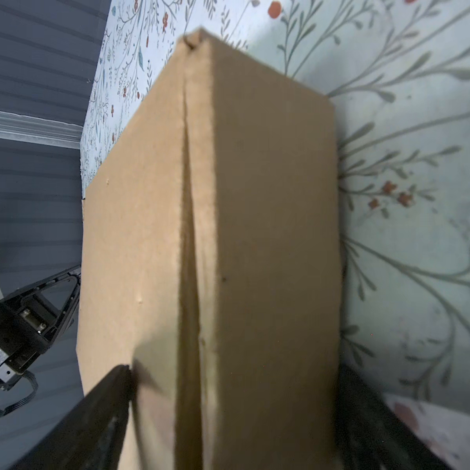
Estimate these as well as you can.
Tell the distance of the fingers tips to the cardboard located at (212, 289). Report lengths in centimetres. No need to be exact. Write numbers in words.
Five centimetres.
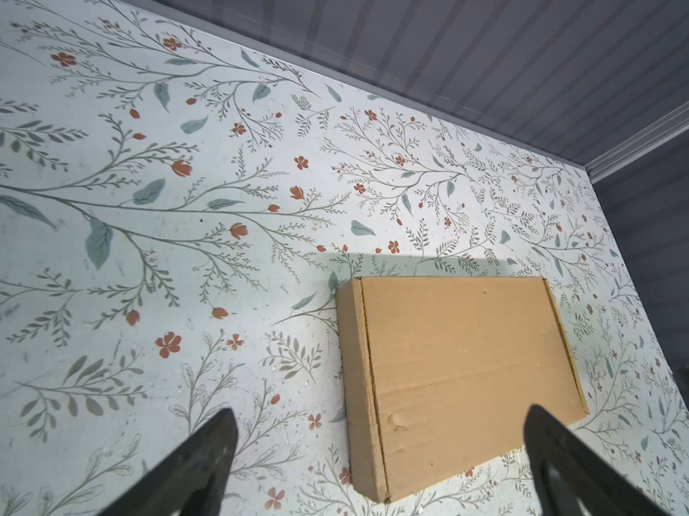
Tell the distance of the fingers tips to the box located at (455, 348). Report lengths in centimetres. No need to be exact. Write numbers in words.
Twenty centimetres.
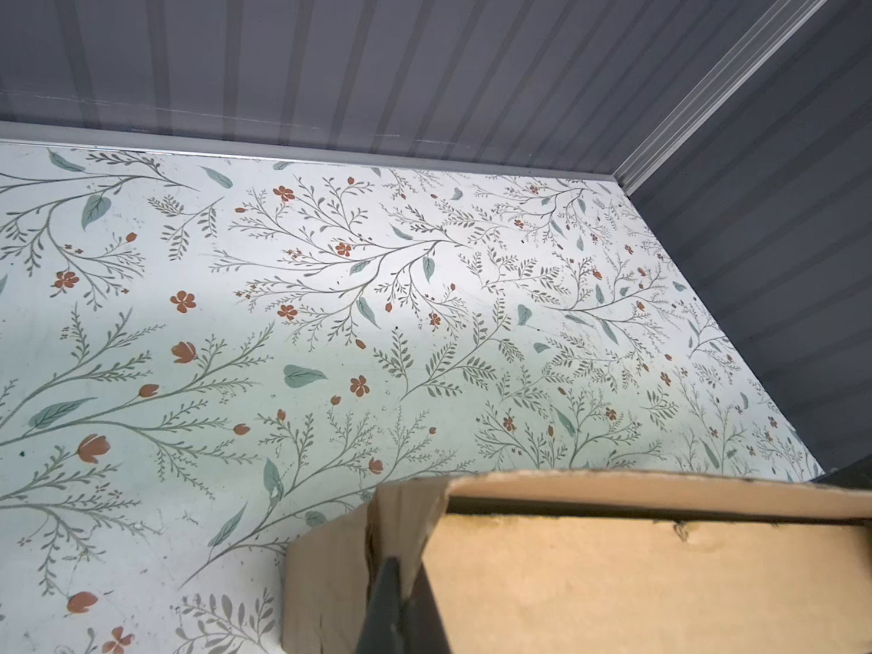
Tell the distance of the fingers tips to the box located at (617, 585). Report lengths in centimetres. No need to be exact. Write numbers in words.
Eight centimetres.
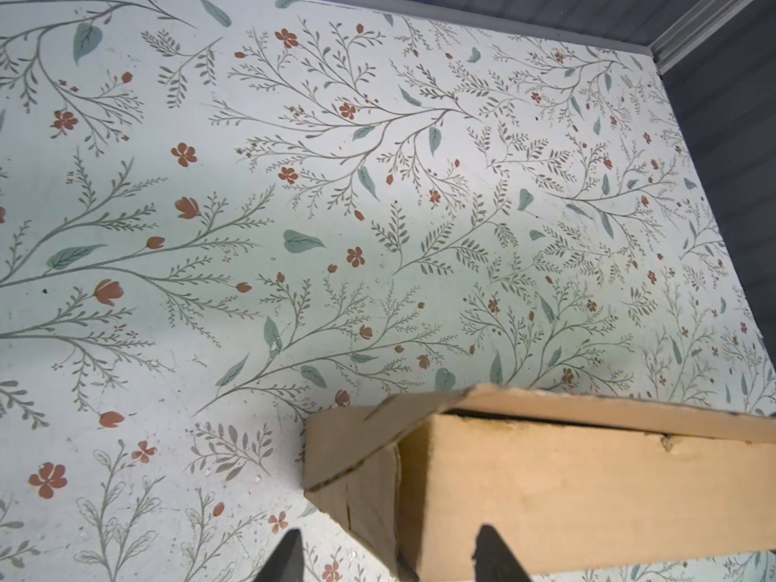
Tell the distance of the fingers tips to the box located at (606, 481). Report lengths in centimetres. No need to be exact. Write numbers in words.
Ten centimetres.
